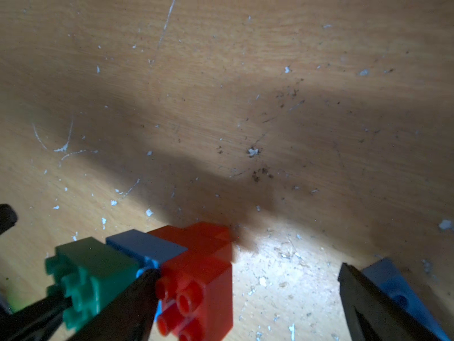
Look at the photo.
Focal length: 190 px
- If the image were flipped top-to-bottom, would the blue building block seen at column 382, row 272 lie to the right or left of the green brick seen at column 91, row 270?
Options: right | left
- right
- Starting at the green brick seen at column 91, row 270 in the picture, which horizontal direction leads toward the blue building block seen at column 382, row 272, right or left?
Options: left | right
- right
